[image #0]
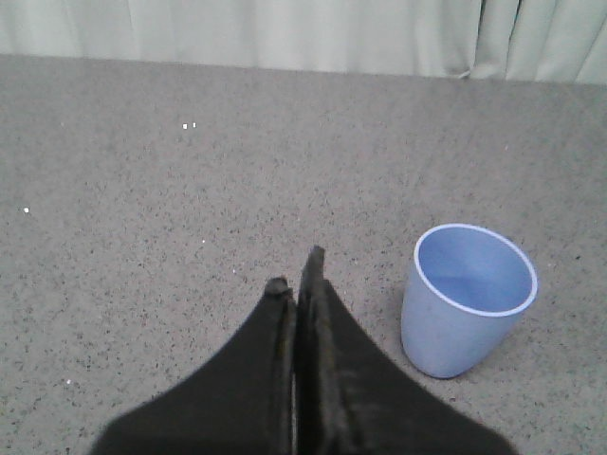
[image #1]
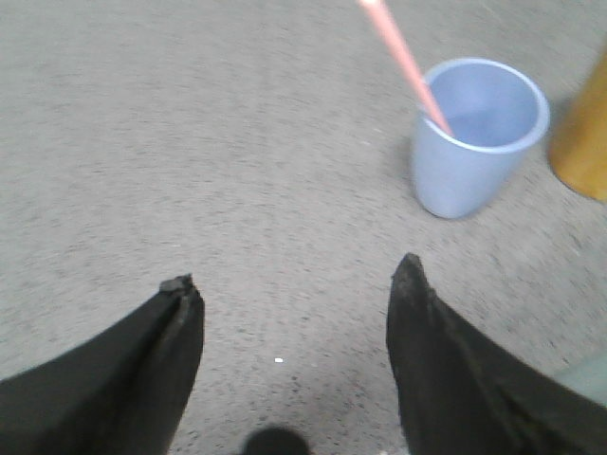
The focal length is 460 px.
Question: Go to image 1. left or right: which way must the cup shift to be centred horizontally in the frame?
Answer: left

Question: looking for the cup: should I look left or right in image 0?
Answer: right

